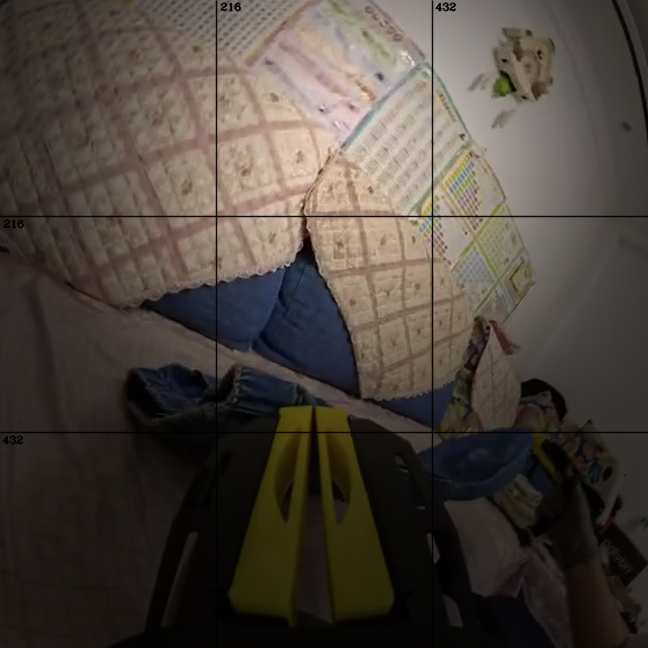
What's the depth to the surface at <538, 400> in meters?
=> 3.37 m.
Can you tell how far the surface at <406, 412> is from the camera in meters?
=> 1.94 m or so.
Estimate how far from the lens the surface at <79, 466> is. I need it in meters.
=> Depth: 0.38 m.
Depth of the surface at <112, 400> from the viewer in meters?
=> I'd estimate 0.56 m.
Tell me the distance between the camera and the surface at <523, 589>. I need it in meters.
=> About 1.39 m.
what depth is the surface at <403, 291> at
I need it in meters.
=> Looks like 1.71 m.
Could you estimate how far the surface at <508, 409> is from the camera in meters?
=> It's about 2.97 m away.
